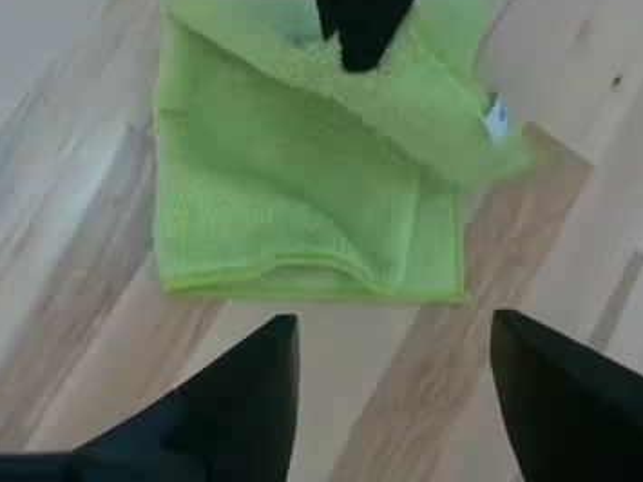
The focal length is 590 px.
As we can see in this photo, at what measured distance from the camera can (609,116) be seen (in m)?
0.319

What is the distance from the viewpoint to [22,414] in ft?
0.895

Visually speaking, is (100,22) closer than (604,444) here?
No

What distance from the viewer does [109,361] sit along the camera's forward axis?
279 millimetres

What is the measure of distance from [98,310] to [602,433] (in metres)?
0.252

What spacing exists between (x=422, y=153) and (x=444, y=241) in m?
0.047

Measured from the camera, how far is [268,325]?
10.1cm

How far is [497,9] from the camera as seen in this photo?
1.025ft

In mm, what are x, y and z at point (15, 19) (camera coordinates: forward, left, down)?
(279, 145, -105)

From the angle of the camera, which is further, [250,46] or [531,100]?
[531,100]

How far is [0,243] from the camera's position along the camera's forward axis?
0.274m

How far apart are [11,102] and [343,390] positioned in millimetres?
210

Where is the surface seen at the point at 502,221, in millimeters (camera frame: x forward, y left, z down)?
(308, -96, -10)

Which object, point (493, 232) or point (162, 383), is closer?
point (162, 383)

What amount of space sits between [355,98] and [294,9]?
5.3cm

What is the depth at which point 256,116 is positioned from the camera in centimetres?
28.9

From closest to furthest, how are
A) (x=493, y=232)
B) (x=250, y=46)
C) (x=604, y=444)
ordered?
(x=604, y=444)
(x=250, y=46)
(x=493, y=232)

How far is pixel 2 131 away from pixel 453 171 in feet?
0.720

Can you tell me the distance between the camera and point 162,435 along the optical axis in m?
0.063

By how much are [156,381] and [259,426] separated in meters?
0.222

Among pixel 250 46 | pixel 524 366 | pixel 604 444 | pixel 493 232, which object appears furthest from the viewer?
pixel 493 232

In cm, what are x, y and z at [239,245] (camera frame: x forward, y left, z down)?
(27.8, 3.8, 0.2)

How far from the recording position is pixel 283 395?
88 millimetres
